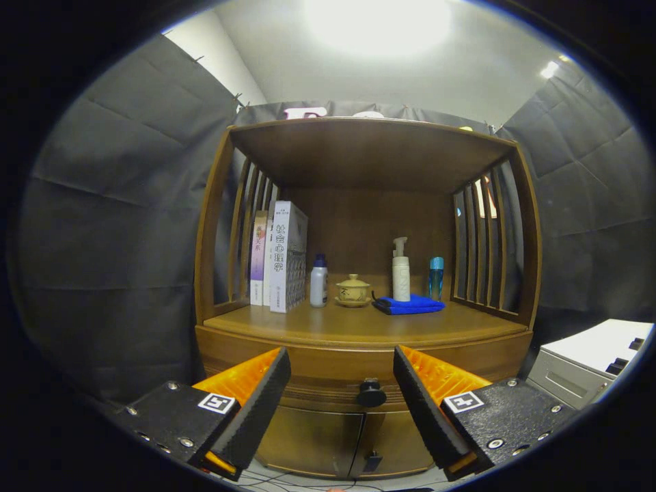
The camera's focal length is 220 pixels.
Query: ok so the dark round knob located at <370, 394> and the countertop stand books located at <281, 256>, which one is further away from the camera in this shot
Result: the countertop stand books
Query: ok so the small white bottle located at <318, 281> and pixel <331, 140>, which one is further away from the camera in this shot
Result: the small white bottle located at <318, 281>
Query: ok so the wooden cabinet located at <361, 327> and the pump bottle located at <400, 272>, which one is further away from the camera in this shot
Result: the pump bottle
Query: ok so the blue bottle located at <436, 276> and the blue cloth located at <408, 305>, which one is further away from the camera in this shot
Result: the blue bottle
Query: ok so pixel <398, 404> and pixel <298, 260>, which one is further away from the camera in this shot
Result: pixel <298, 260>
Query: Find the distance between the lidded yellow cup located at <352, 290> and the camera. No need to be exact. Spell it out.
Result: nineteen inches
